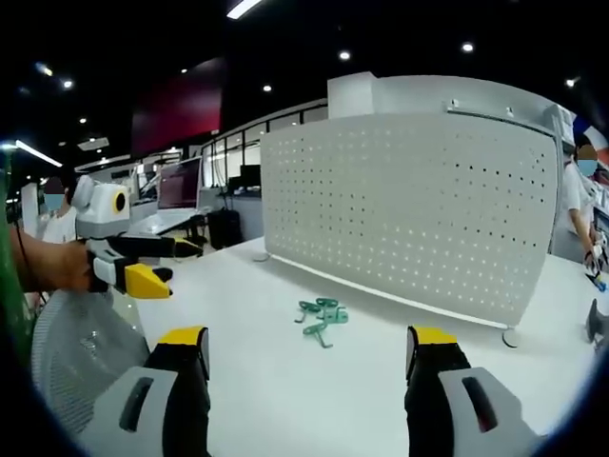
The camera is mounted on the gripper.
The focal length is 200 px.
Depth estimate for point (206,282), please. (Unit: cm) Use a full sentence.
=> The z-distance from the camera to point (206,282) is 45.8 cm.
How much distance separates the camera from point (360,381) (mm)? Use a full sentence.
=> Point (360,381) sits 211 mm from the camera.
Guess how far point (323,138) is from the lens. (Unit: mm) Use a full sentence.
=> The camera sees point (323,138) at a depth of 402 mm.
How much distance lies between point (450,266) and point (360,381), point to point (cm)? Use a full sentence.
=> The estimated distance from point (360,381) to point (450,266) is 25.0 cm.
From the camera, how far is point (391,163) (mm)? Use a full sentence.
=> Point (391,163) lies at roughly 326 mm from the camera.
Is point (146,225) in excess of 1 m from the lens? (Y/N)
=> N
